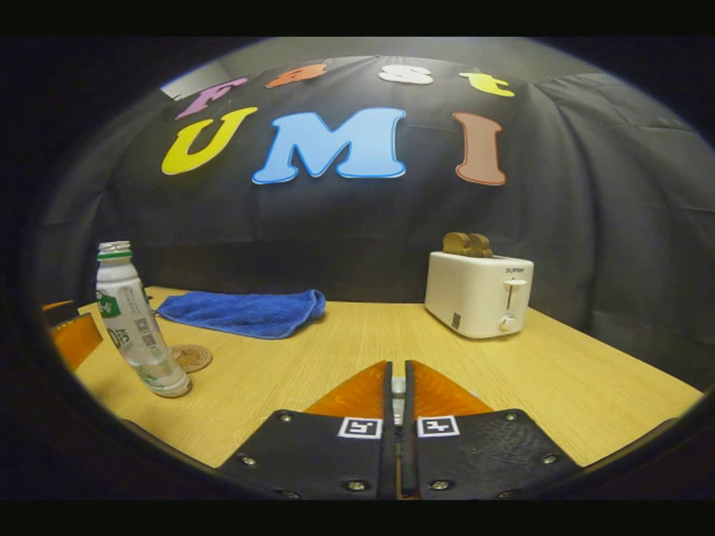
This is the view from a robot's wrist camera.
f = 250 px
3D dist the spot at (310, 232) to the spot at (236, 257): 23.2 cm
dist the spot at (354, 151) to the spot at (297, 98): 32.8 cm
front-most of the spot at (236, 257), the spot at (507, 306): the spot at (507, 306)
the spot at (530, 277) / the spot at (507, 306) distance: 6.8 cm
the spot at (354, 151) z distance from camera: 53.4 cm
